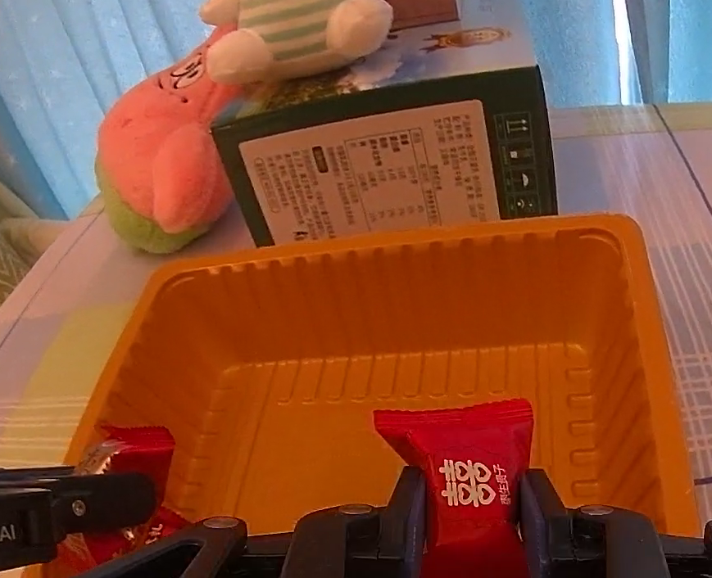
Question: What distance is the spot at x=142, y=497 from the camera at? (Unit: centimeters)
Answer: About 20.0 cm.

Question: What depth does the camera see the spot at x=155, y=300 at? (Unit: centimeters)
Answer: It's 34.0 cm away.

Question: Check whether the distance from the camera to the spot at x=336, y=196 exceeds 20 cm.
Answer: yes

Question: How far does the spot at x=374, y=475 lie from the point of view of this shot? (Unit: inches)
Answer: Looks like 11.3 in.

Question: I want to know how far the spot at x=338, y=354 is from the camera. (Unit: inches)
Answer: 13.7 in.

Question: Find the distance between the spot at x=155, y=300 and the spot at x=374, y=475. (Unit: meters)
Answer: I get 0.158 m.

